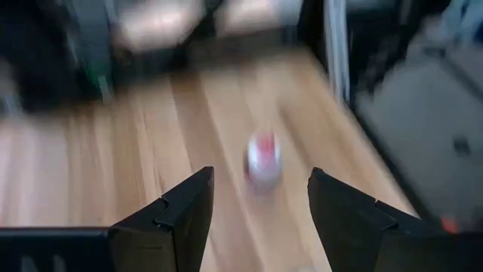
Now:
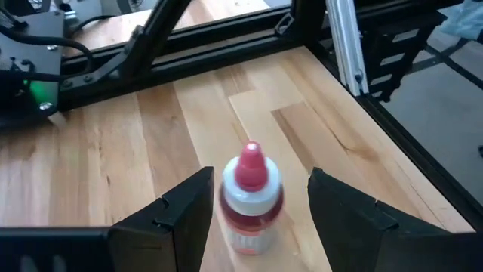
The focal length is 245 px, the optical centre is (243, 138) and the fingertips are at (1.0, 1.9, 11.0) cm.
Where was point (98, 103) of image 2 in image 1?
[139, 85]
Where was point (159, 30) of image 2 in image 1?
[194, 30]
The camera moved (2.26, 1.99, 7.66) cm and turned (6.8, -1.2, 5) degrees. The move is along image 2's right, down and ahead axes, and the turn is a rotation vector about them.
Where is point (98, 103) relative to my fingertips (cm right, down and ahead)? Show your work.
In image 1: (139, 85)
Lens distortion: small
Without the rotation = (139, 85) rotated by (-6.8, 1.2, -5) degrees = (144, 124)
Shift in x = 144 − 98 = 46 px
Pixels from centre = 144 − 243 = -99 px
Depth = (focal length × move right − pixels from centre × move ahead) ÷ shift = (245 × 2.26 − (-99) × 7.66) ÷ 46 = (553.7 − (-758.34)) ÷ 46 = 1312.04 ÷ 46 = 28.5 cm
Right of the camera ≈ -17.0 cm
Down from the camera ≈ -4.0 cm
Offset = (right, down, depth) − fingertips = (-17.0, -4.0, 28.5) − (1.0, 1.9, 11.0) = (-18.0, -5.9, 17.5) cm
Between the fingers? no
